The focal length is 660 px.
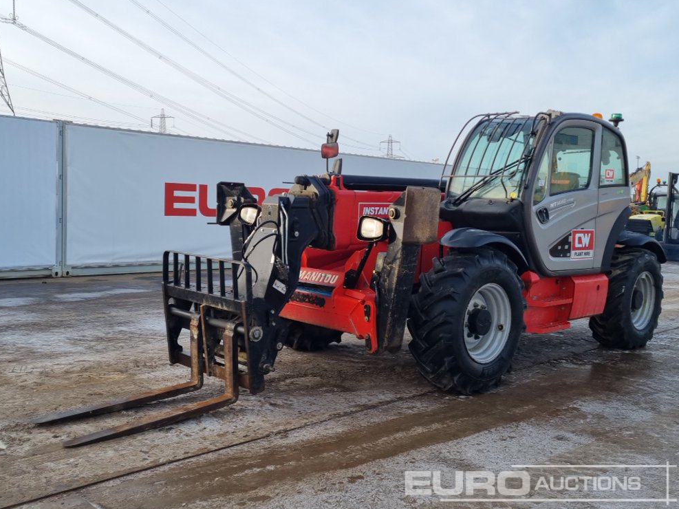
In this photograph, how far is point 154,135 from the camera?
13440mm

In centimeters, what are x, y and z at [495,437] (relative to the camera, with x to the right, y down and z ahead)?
(103, 120, 432)

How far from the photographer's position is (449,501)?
3429mm

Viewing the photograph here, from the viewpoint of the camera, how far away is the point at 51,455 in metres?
3.83

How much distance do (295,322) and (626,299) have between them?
3430 mm

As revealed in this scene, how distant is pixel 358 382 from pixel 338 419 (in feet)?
3.30

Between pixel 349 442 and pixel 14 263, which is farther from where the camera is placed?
pixel 14 263

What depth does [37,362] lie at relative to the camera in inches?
235

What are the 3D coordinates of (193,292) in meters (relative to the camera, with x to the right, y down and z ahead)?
(-1.06, 0.28, 4.80)

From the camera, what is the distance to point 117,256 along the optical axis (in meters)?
13.1

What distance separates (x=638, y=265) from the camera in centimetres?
690

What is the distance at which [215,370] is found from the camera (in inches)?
183

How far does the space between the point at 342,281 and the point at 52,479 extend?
8.49 ft

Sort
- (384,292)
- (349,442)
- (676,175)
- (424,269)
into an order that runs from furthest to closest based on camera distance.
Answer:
(676,175), (424,269), (384,292), (349,442)

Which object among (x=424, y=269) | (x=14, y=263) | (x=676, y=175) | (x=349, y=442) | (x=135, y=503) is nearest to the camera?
(x=135, y=503)

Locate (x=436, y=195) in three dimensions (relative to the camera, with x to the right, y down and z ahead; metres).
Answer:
(0.72, -0.44, 4.89)

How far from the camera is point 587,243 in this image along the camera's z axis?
646 cm

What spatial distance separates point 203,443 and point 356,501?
1.14 m

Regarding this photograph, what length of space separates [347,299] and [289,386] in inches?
34.3

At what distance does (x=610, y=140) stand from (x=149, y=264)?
9.73 metres

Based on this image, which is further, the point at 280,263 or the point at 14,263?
the point at 14,263

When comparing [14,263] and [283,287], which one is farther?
[14,263]

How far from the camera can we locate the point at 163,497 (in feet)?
10.9
